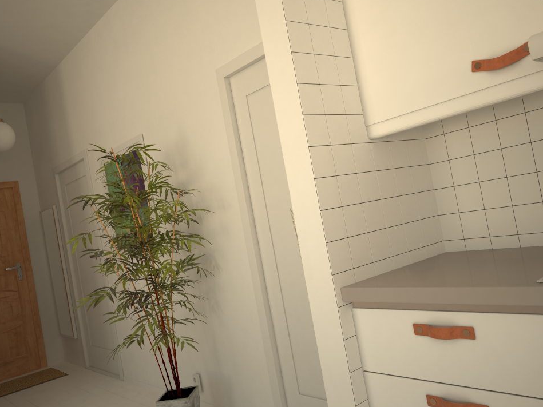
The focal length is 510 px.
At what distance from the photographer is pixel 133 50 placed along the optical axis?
3539 mm

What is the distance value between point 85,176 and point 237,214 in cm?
232

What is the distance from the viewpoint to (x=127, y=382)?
4.29m

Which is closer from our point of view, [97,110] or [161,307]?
[161,307]

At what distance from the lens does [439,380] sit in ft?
4.33

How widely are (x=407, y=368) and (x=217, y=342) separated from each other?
6.38 ft

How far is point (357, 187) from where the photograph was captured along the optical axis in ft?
5.30

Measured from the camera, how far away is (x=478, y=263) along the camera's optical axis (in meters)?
1.49

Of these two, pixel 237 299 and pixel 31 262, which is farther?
pixel 31 262

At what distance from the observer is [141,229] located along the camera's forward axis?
273 cm

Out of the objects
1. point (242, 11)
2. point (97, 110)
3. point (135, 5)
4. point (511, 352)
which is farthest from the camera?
point (97, 110)

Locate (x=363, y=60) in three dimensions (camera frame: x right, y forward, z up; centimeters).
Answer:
(30, 165, 47)

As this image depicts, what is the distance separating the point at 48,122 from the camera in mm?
5080

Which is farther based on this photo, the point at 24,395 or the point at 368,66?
the point at 24,395

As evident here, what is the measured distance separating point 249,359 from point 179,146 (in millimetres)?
1380

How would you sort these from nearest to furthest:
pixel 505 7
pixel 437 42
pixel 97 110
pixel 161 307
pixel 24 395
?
pixel 505 7 < pixel 437 42 < pixel 161 307 < pixel 97 110 < pixel 24 395

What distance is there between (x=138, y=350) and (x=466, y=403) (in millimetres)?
3293

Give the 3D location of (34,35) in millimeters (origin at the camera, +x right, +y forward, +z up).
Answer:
(-1860, 3959, 1323)

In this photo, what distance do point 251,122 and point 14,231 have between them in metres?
3.88

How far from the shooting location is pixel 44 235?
5515mm

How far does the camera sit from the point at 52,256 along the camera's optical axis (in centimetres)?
539

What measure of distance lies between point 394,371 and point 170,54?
8.05 ft

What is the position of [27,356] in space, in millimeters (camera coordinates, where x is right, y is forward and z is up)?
(-2578, 5359, -1621)
